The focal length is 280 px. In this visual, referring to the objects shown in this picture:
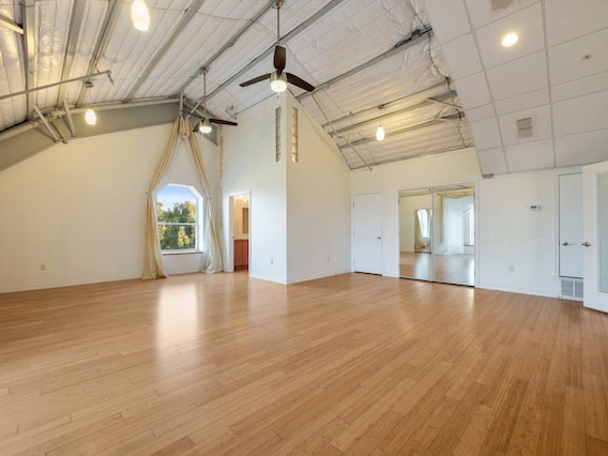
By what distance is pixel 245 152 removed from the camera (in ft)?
22.5

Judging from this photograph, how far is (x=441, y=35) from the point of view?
3.44 m

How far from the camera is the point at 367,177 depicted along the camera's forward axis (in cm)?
738

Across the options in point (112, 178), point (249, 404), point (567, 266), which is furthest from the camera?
point (112, 178)

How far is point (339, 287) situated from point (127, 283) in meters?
4.42

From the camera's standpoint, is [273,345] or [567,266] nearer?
[273,345]

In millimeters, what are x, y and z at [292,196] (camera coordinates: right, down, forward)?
(-256, -682, 5956)

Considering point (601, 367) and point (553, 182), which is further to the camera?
point (553, 182)

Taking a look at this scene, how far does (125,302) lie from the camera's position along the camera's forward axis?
4.24 metres

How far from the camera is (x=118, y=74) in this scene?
4448mm

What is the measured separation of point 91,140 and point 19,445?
5953 mm

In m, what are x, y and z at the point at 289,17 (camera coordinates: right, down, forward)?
(-0.21, -2.98, 3.91)

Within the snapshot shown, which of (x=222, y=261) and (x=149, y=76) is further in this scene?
(x=222, y=261)

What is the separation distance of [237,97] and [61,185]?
4.02 metres

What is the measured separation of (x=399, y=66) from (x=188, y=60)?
3.56 m

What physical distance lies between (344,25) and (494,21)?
185 centimetres

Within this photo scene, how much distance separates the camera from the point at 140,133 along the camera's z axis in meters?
6.24

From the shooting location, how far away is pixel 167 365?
2.29 metres

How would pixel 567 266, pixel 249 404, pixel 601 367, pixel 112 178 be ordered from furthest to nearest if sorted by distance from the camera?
pixel 112 178 > pixel 567 266 > pixel 601 367 > pixel 249 404

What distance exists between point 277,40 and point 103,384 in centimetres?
477

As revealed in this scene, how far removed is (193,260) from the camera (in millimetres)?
7118

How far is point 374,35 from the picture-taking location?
4.10m

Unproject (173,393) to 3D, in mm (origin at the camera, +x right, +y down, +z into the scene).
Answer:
(-913, 1157, 1898)
